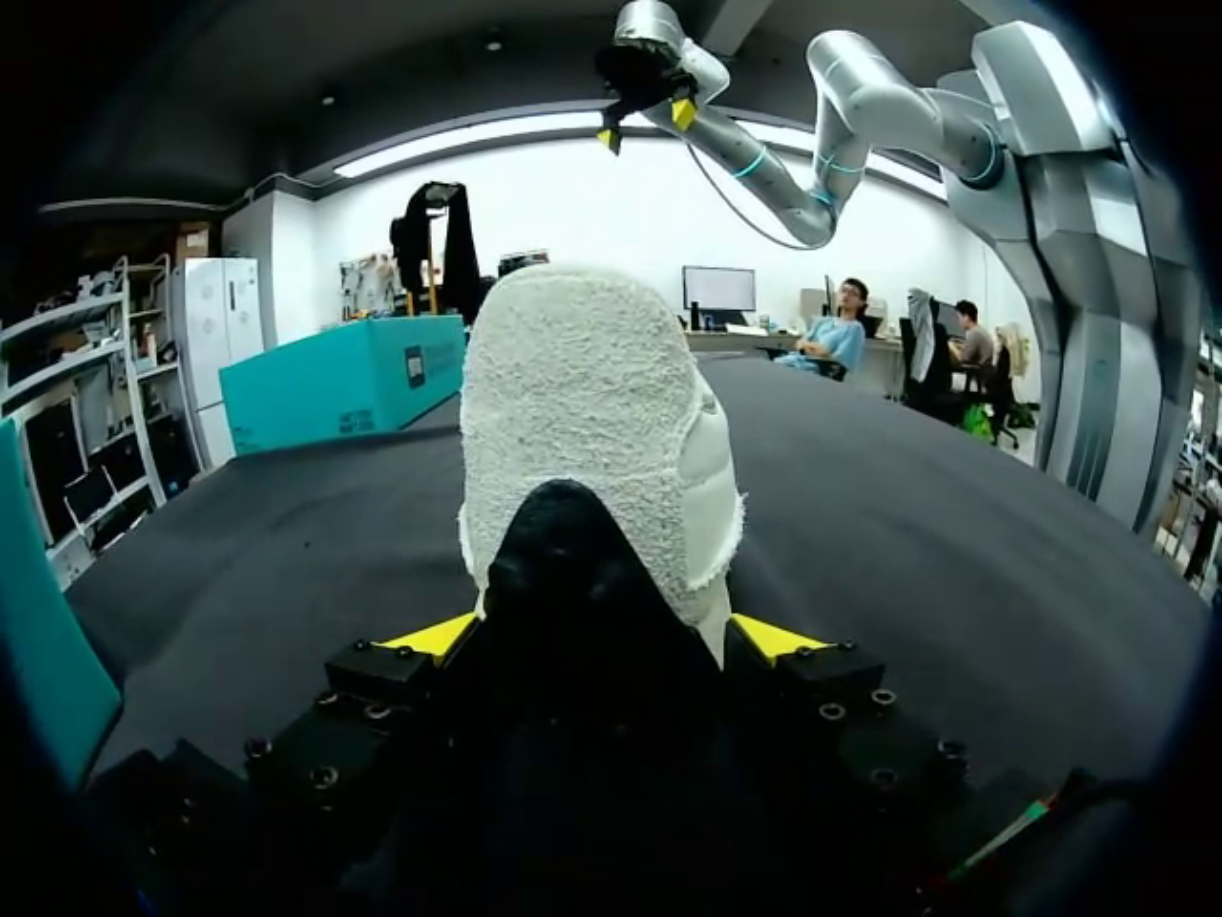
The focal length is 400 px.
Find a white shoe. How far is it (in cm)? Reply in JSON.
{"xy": [587, 390], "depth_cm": 7.4}
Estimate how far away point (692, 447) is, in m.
0.078
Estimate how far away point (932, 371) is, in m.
1.984
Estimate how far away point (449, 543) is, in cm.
19.9
